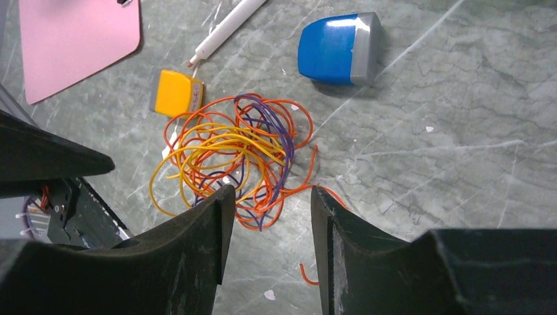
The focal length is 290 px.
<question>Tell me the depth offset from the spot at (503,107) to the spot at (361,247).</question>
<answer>about -9.5 cm</answer>
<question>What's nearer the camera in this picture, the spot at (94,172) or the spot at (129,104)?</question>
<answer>the spot at (94,172)</answer>
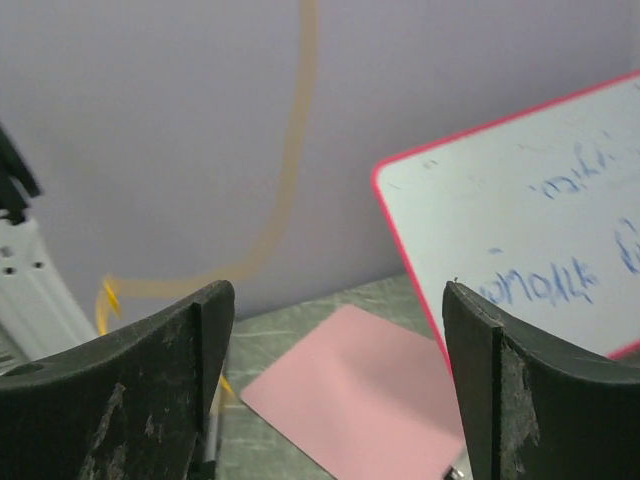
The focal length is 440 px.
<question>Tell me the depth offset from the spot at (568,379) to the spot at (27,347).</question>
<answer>about 29.5 cm</answer>
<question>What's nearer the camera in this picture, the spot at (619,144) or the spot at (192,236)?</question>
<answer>the spot at (619,144)</answer>
